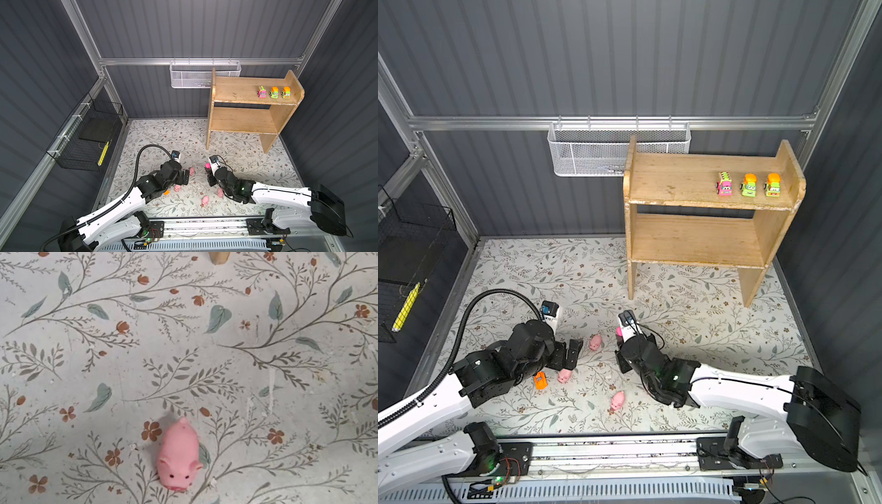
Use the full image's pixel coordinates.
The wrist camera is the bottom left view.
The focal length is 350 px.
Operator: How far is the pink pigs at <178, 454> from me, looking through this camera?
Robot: 25 cm
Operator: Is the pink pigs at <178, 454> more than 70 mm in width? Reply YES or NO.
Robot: NO
